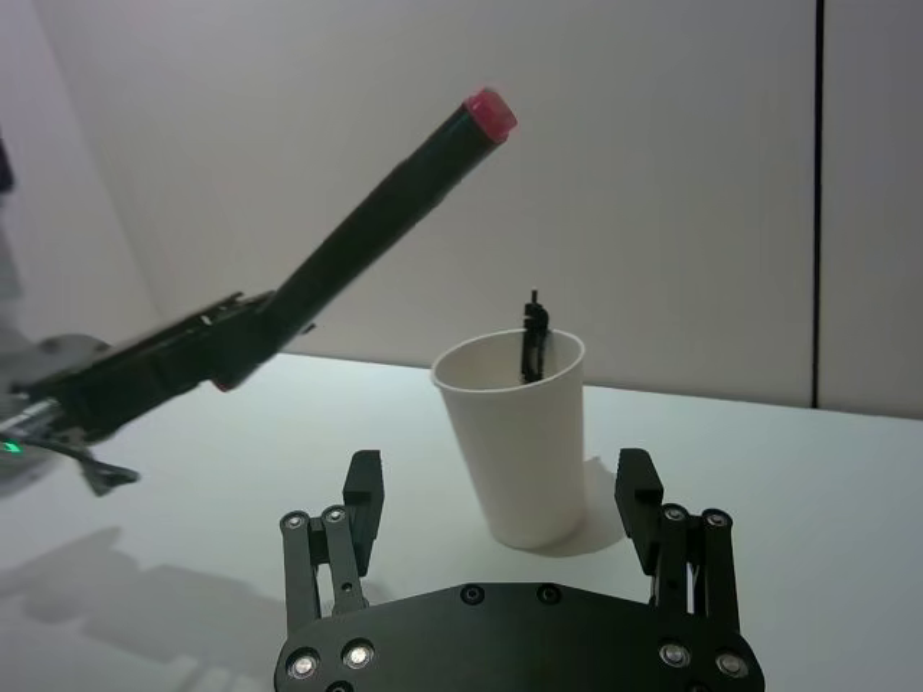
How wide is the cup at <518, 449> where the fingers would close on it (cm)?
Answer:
7.2 cm
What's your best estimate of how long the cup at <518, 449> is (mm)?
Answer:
130 mm
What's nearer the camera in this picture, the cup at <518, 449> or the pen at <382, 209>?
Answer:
The pen
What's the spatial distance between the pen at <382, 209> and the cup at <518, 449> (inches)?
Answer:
7.0 in
